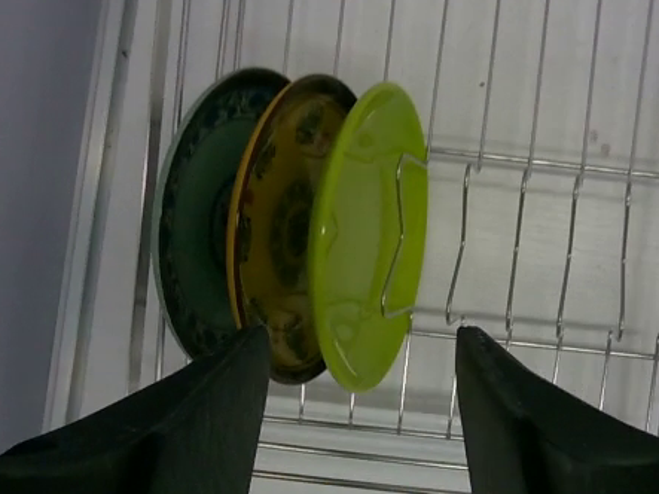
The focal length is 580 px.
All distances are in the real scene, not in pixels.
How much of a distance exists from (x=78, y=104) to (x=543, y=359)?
0.34 m

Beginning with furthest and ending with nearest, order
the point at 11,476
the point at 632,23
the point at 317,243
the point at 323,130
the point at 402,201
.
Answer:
the point at 632,23 → the point at 402,201 → the point at 323,130 → the point at 317,243 → the point at 11,476

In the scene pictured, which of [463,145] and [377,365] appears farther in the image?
[463,145]

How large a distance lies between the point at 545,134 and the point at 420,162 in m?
0.09

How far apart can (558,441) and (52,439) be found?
0.219 feet

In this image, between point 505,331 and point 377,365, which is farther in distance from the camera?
point 505,331

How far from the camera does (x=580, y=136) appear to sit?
0.35 metres

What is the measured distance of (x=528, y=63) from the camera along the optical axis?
35.7cm

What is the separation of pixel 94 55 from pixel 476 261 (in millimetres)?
274

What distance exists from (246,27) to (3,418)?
28.6cm

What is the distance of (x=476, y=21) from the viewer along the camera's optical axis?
359 mm

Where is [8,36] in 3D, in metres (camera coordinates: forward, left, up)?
(0.335, 0.173, 0.114)

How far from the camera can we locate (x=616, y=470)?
0.05m

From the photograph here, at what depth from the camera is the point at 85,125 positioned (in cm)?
38.8

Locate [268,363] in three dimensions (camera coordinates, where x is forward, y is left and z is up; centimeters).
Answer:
(15.5, 1.6, -3.1)

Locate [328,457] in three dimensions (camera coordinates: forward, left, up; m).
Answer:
(0.372, 0.001, -0.136)

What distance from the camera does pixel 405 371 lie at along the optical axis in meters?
0.36

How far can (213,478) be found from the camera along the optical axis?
4.11 inches

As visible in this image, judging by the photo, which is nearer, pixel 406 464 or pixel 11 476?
pixel 11 476

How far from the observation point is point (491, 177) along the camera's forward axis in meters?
0.36

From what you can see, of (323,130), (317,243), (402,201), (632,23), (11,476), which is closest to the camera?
(11,476)

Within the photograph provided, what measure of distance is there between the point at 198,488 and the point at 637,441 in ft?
0.22

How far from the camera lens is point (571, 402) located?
3.48 inches
